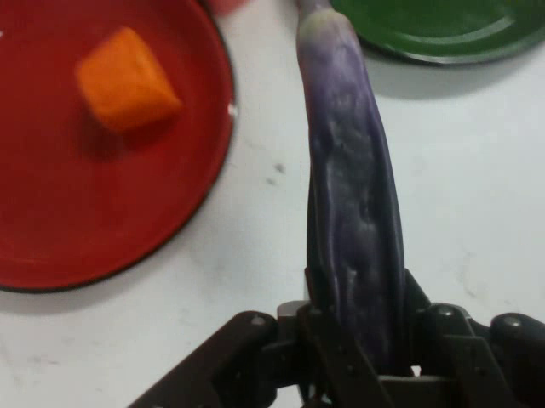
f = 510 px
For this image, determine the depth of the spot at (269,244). 0.359 metres
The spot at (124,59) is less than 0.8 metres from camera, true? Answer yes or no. yes
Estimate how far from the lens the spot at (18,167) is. 0.376 metres
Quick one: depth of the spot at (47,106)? 0.384 metres
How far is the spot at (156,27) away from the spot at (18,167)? 0.144 metres
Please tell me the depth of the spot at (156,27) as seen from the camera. 0.389 metres
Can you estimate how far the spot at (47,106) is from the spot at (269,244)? 0.194 metres
